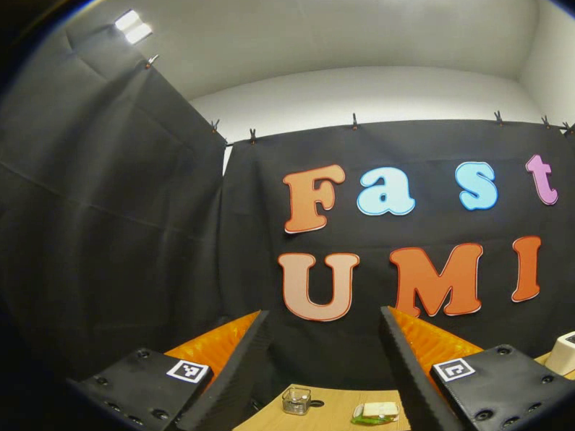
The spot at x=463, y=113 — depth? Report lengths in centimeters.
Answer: About 122.5 centimeters from the camera.
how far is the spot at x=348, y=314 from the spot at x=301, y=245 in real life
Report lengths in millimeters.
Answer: Approximately 313 millimeters.
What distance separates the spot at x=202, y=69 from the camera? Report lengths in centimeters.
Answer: Somewhere near 196.0 centimeters.
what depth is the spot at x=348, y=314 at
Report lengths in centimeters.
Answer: Its depth is about 67.3 centimeters.
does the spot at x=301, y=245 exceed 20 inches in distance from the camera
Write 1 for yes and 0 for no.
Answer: 1
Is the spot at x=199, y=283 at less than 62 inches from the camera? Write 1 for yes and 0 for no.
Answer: 1
